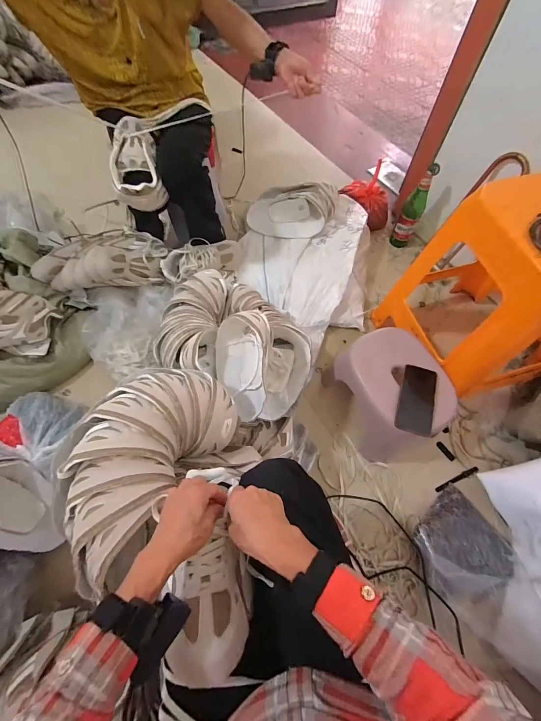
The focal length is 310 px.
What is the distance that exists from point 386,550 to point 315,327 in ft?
2.05

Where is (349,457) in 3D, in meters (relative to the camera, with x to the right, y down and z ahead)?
(0.212, 0.261, 0.838)

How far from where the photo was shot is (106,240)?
100.5 centimetres

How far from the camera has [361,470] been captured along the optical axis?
2.726ft

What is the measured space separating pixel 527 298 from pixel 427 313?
1.726 ft

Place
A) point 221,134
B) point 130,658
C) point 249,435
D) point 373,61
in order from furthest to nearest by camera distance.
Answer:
point 373,61 → point 221,134 → point 249,435 → point 130,658

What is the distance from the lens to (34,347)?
90.4cm

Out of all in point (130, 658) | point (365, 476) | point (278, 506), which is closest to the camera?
point (130, 658)

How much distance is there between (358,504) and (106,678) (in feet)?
2.15

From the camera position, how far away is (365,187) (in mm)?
1184

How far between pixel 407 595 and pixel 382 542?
115 millimetres

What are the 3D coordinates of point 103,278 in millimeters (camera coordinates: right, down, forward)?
(-515, -252, 965)

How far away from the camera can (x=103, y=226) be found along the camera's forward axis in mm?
1272

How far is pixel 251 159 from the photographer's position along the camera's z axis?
1475 millimetres

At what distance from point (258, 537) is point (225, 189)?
1633mm

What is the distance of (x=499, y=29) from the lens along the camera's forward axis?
0.75 meters

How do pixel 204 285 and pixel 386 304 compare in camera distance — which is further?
pixel 386 304

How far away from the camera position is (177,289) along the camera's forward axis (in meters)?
0.93

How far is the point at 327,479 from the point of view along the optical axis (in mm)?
819

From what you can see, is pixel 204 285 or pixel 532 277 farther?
pixel 204 285

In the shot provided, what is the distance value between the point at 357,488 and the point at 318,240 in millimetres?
793

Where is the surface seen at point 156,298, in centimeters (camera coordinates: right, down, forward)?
(-38.2, -20.8, 105.0)
